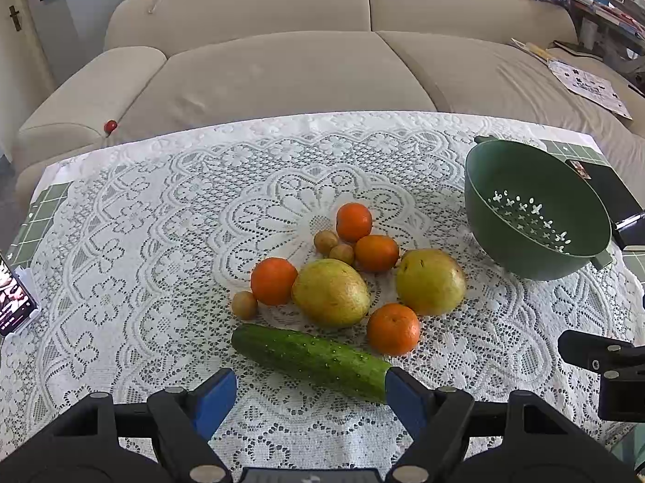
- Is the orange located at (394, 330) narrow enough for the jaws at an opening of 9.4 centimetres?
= yes
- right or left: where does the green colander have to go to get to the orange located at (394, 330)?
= left
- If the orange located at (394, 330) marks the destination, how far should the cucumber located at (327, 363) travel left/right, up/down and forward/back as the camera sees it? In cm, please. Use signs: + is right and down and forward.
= [5.8, -2.4, 1.5]
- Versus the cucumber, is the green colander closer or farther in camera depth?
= farther
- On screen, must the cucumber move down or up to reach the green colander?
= up
